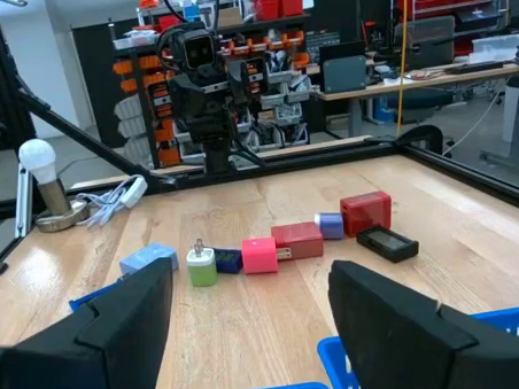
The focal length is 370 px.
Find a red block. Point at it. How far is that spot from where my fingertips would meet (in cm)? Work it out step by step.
Where the fingertips would meet: at (249, 271), depth ≈ 10.9 cm
Red block: at (365, 208), depth ≈ 45.3 cm
Ahead = object depth − fingertip depth = 45.3 − 10.9 = 34.4 cm
Right of the fingertips ≈ 17.7 cm
Down from the fingertips ≈ -1.9 cm
Total distance = √(ahead² + right² + down²) = √(34.4² + 17.7² + (-1.9)²) = 38.7 cm
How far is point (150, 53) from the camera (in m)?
2.643
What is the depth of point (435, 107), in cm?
303.8
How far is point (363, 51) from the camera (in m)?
2.163
